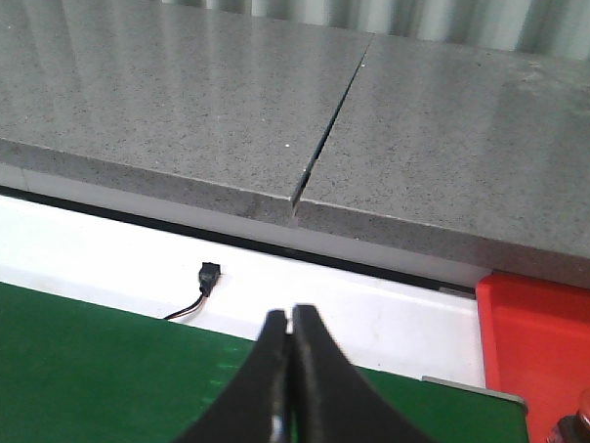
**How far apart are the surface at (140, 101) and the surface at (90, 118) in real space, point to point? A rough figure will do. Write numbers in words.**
three inches

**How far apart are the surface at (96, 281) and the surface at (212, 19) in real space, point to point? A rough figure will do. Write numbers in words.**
twenty-seven inches

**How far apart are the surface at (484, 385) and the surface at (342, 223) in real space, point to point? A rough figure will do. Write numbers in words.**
eight inches

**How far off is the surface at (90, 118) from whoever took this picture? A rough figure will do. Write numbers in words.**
twenty-four inches

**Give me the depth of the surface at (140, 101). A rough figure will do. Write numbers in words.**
twenty-six inches

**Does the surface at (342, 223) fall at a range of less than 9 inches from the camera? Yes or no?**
no

